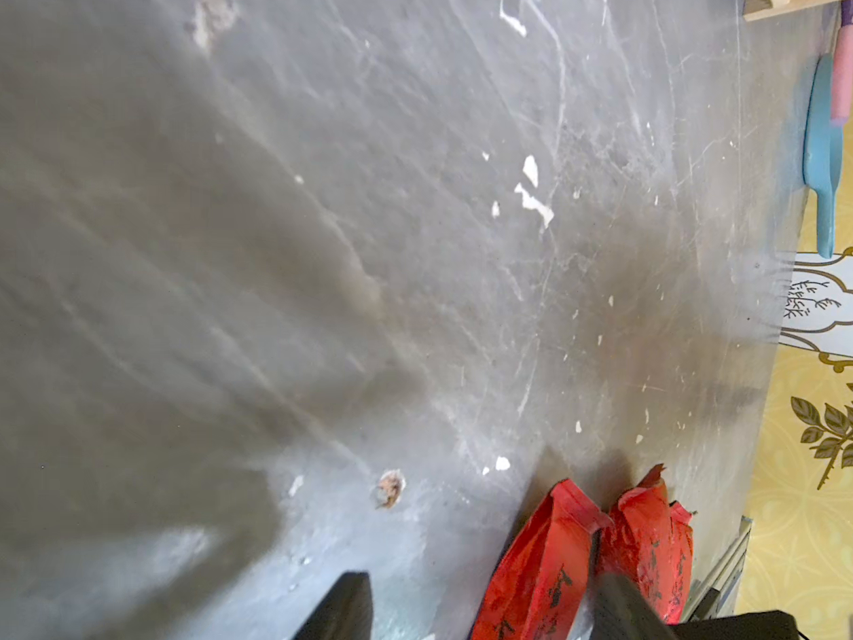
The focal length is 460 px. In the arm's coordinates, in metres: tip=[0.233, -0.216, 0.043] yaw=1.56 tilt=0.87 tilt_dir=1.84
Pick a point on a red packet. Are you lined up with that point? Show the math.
Red packet: at (538, 581)
Spot straight below the gripper: (361, 517)
Gap right in the picture ≈ 0.061 m
Gap up in the picture ≈ -0.047 m
Picture right, in the arm's axes = (cos(yaw), sin(yaw)) = (cos(1.56), sin(1.56)) = (0.011, 1.000)
Picture up, in the arm's axes = (-sin(yaw), cos(yaw)) = (-1.000, 0.011)
Move = gap right × picture right + gap up × picture up = 0.061 × (0.011, 1.000) + (-0.047) × (-1.000, 0.011) = (0.048, 0.060) m
Target = tip + move = (0.233, -0.216) + (0.048, 0.060) = (0.281, -0.156) m
Length of the move = √(0.048² + 0.060²) = 0.077 m
Lined up (within 0.02 m)? 0.077 ≥ 0.02, so no
